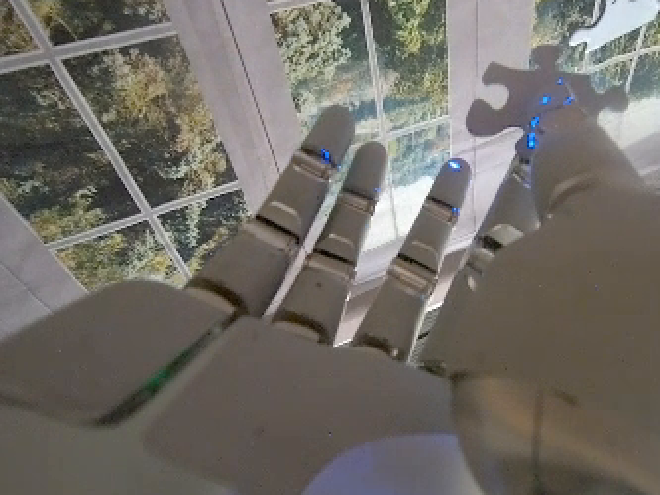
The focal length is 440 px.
Estimate the distance from the camera to pixel x=391, y=125.
26.4 in
whats closer to the camera pixel x=30, y=292 or pixel x=306, y=20
Pixel x=306, y=20
Depth ordering question: pixel x=129, y=8 in front of pixel x=496, y=169 relative to the camera?
Yes
How far does the camera sit from pixel x=24, y=191?
23.4 in
Give the depth of pixel x=123, y=92 relative to the camera.
21.9 in
Using depth, how far is pixel x=123, y=92 from pixel x=496, y=169?
22.5 in
